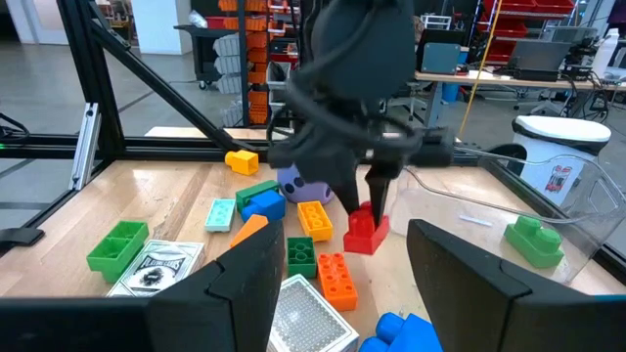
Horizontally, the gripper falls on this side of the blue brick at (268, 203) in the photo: right
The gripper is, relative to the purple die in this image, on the right.
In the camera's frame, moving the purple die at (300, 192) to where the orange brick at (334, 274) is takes 4.1 centimeters to the right, 8.1 centimeters down and 13.6 centimeters back.
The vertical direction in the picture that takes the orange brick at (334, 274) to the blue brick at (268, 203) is up.
